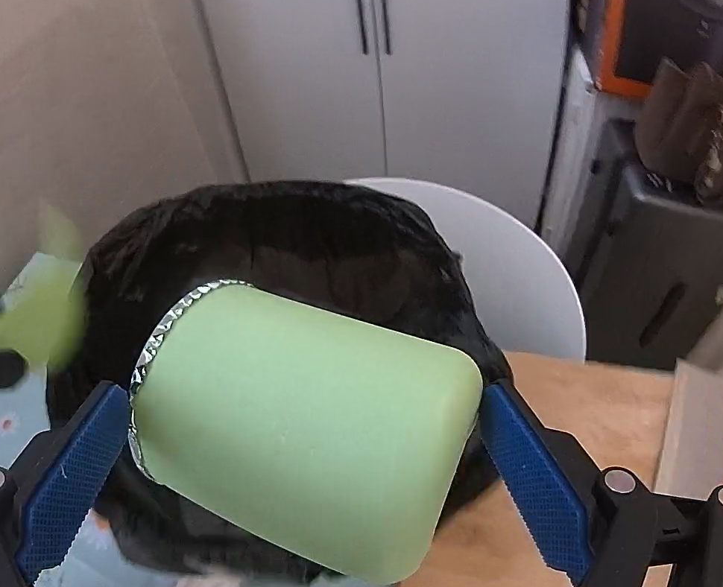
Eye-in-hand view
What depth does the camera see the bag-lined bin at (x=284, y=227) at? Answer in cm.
Around 32.7 cm.
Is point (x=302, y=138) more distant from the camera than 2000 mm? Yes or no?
No.
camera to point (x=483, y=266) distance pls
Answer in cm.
Around 44.3 cm.
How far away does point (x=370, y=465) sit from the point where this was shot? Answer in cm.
Around 9.7 cm.
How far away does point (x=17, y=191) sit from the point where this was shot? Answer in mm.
Around 524 mm.
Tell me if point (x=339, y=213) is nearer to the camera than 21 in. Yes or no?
Yes.
